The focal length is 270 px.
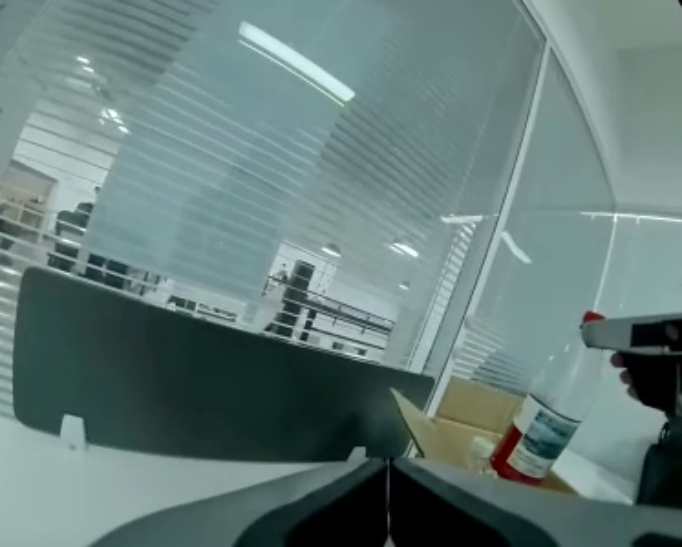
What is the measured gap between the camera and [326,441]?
1.624 feet

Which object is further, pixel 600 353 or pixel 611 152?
pixel 611 152

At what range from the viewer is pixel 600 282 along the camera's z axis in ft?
4.186

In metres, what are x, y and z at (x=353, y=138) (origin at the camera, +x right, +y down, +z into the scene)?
(0.020, -0.276, 0.546)

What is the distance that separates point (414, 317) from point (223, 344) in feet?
1.478

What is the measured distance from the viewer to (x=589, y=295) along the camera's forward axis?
1.214 meters

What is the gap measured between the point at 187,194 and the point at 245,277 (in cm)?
17.0

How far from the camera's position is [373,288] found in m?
0.609

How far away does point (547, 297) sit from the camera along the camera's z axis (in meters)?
0.956

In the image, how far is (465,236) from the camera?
27.74 inches

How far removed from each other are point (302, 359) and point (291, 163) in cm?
35.4

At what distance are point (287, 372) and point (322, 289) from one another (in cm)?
18.1

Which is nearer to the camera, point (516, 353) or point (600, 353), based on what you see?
point (600, 353)

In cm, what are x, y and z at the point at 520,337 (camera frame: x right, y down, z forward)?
(67.9, 23.0, 88.9)

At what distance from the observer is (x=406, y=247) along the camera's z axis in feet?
2.063

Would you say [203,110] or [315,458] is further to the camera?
[315,458]

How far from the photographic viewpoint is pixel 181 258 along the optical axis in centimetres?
44.3

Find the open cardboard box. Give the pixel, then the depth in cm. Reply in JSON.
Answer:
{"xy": [476, 408], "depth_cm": 44.0}

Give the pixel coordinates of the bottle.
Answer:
(542, 419)
